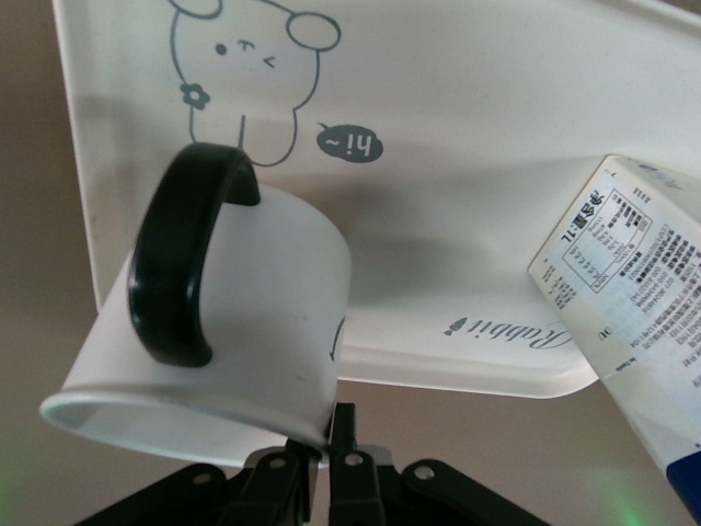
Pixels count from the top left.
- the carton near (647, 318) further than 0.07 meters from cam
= yes
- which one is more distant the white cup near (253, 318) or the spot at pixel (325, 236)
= spot at pixel (325, 236)
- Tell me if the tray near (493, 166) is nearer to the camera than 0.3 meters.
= yes
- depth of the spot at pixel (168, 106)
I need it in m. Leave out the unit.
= 0.165
